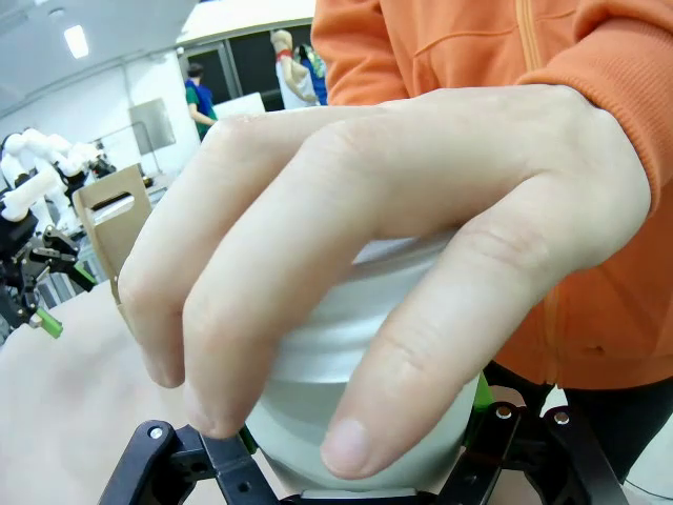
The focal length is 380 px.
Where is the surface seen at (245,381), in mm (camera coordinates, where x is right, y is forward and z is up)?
(-17, 70, -23)

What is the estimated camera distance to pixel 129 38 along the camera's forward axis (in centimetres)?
384.2

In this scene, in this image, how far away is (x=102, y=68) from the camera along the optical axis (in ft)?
14.833

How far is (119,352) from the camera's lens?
1.514 ft

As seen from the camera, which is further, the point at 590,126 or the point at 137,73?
the point at 137,73

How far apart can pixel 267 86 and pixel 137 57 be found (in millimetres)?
2270

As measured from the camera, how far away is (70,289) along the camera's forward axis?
6.242ft

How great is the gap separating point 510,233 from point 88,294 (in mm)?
849

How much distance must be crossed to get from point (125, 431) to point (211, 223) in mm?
360

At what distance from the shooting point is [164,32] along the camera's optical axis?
419.0 cm

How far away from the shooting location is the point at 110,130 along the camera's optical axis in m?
4.884

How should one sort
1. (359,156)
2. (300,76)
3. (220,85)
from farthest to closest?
(220,85) > (300,76) > (359,156)

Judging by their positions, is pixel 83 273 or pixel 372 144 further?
pixel 83 273

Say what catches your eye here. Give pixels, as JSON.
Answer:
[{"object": "cup", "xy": [301, 423]}]

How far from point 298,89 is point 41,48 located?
2.869 metres

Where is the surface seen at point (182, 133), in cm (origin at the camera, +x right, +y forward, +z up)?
(-244.5, 551.6, 201.8)

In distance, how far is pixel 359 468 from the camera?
60 millimetres

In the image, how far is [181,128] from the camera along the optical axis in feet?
18.009
